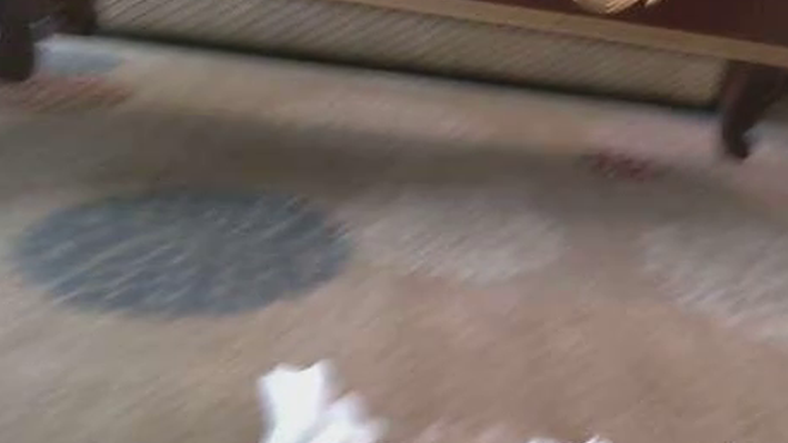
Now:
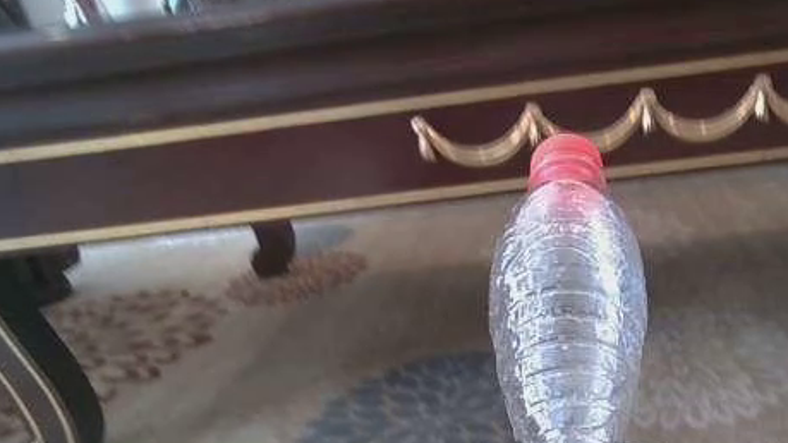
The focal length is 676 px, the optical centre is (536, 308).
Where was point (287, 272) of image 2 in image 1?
[25, 82]
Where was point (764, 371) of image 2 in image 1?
[528, 246]
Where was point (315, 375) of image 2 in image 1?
[49, 179]
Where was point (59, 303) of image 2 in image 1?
out of view
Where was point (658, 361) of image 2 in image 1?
[433, 225]
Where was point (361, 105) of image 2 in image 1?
out of view
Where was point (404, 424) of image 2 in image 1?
[154, 237]
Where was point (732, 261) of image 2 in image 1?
[518, 164]
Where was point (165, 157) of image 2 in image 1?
out of view
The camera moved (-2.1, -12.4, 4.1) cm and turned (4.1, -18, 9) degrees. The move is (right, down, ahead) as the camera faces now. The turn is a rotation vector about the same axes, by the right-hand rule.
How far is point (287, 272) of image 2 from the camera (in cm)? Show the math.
Same point in image 1: (25, 82)
Lens distortion: small
With the camera's turn undone = (25, 82) rotated by (-4.1, 18, -9) degrees = (287, 219)
Disparity in y = 219 - 272 = -53 px
Pixels from centre = 219 - 308 = -89 px
Depth = (focal length * move down - pixels from centre * move ahead) / disparity = (676 * (-12.4) - (-89) * 4.1) / (-53) = (-8382.4 - (-364.9)) / (-53) = -8017.5 / (-53) = 151.3 cm
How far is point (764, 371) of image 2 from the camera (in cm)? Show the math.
Same point in image 1: (528, 246)
Lens distortion: small
With the camera's turn undone = (528, 246) rotated by (-4.1, 18, -9) degrees = (739, 278)
Disparity in y = 278 - 371 = -93 px
Pixels from centre = 278 - 308 = -30 px
Depth = (focal length * move down - pixels from centre * move ahead) / disparity = (676 * (-12.4) - (-30) * 4.1) / (-93) = (-8382.4 - (-123)) / (-93) = -8259.4 / (-93) = 88.8 cm
